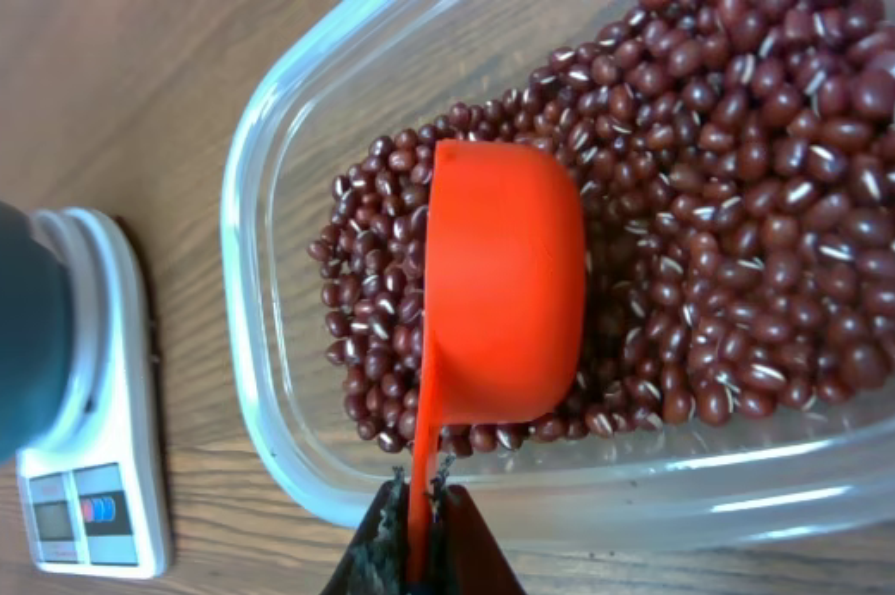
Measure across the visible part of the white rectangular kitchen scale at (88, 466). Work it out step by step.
Physical size ≈ 20.9 cm
Edges: (65, 213), (100, 575)
Size in the image = sqrt((100 - 65)^2 + (575 - 213)^2) = 364 px
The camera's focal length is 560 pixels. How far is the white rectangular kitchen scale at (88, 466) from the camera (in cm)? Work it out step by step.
Distance from the camera = focal length * physical size / size in the image = 560 * 20.9 / 364 = 32.2 cm
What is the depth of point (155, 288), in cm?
32.3
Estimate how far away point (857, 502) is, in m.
0.125
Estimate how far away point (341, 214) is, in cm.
16.1
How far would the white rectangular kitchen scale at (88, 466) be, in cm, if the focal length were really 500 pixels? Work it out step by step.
Distance from the camera = focal length * physical size / size in the image = 500 * 20.9 / 364 = 28.7 cm
